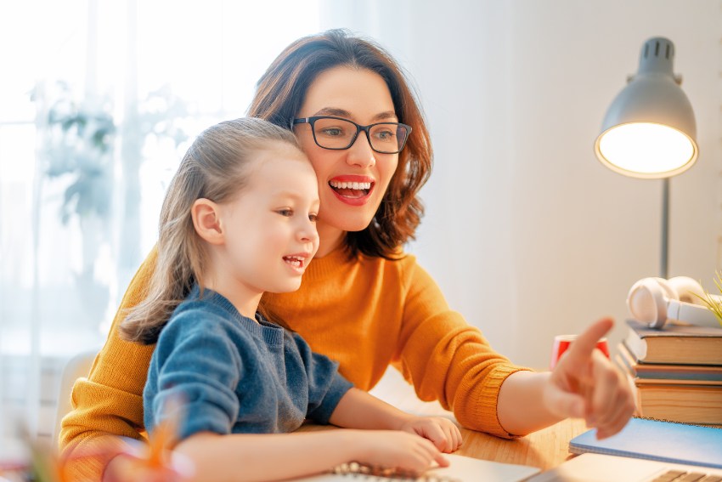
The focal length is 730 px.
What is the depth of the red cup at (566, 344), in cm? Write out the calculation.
Opposite edges: (551, 354), (608, 344)
Actual size ≈ 11.3 cm
Size in the image = √((608 − 551)² + (354 − 344)²) = 58 px
Depth = focal length × actual size ÷ size in the image = 730 × 11.3 ÷ 58 = 142.2 cm
